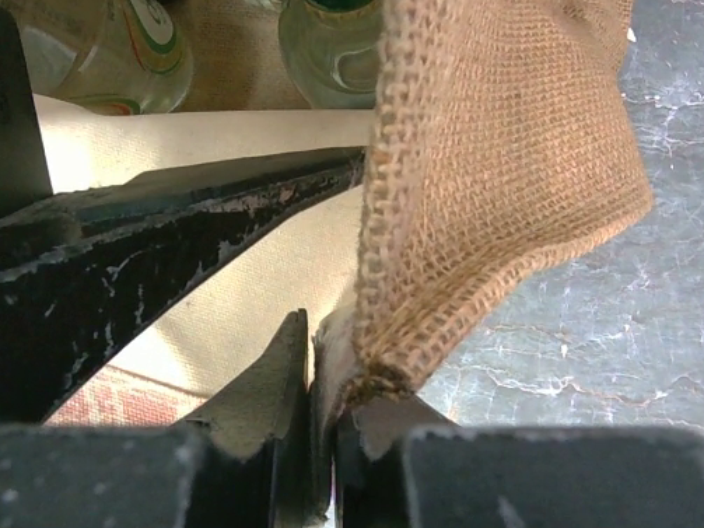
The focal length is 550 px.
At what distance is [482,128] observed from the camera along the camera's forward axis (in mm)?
131

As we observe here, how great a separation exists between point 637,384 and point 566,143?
0.194 metres

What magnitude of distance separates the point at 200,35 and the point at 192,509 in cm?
30.9

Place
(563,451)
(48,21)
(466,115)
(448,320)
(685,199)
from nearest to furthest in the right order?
(563,451), (448,320), (466,115), (48,21), (685,199)

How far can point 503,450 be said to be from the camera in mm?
34

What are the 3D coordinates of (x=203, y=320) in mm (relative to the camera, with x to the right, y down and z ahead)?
(-85, 32, 310)

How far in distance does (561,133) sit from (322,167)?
75 millimetres

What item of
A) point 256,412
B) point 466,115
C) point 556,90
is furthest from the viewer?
point 556,90

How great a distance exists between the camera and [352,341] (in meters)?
0.103

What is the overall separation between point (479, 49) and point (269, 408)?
0.313 feet

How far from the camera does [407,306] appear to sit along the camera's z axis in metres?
0.106

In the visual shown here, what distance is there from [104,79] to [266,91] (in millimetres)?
95

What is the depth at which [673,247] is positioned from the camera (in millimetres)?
286

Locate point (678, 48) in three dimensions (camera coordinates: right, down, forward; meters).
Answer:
(0.160, -0.106, 0.276)

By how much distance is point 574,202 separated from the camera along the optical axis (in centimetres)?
15.0

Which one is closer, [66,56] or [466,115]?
[466,115]

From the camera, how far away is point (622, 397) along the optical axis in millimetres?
296

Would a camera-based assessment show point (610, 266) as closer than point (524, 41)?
No

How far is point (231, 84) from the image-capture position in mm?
301

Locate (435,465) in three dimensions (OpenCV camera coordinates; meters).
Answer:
(0.005, 0.013, 0.035)

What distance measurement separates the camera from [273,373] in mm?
101

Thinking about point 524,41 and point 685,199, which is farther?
point 685,199
